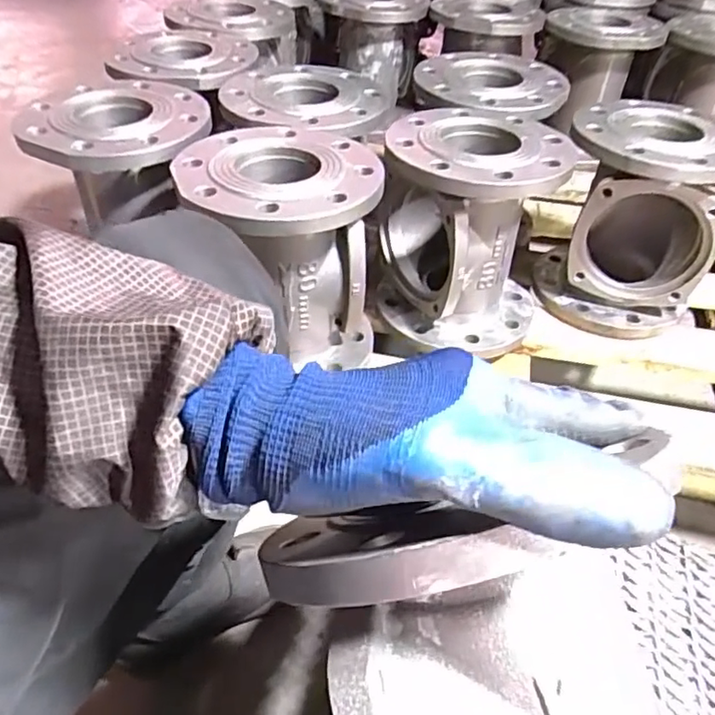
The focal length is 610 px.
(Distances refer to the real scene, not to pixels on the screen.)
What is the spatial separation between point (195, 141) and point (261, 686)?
55.2cm

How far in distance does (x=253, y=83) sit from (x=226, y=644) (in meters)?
0.63

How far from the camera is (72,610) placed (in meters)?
0.31

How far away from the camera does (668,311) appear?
29.28 inches

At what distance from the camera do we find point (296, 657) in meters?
0.63

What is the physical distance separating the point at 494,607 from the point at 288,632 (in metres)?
0.47

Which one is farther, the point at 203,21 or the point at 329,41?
the point at 329,41

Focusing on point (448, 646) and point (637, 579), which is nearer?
point (448, 646)

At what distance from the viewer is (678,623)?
1.552ft

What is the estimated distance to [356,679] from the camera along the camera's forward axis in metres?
0.22

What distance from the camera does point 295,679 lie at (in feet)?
2.03

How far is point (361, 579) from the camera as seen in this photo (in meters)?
0.21

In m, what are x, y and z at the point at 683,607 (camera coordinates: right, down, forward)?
(0.258, 0.197, 0.481)

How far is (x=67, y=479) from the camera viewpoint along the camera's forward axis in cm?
21.5

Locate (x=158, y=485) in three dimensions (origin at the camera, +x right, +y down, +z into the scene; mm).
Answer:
(-68, 44, 211)

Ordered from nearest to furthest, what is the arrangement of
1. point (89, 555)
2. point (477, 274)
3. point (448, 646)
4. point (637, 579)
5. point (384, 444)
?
point (384, 444) → point (448, 646) → point (89, 555) → point (637, 579) → point (477, 274)

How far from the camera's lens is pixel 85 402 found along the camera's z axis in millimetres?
208

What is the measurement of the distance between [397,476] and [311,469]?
0.03m

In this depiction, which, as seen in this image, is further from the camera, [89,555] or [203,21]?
[203,21]

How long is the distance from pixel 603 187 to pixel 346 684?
0.60 metres

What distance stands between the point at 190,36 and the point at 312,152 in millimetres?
397

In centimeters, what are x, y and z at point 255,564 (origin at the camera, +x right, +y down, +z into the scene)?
(-10.7, 21.6, 63.8)

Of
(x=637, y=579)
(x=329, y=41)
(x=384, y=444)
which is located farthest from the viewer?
(x=329, y=41)
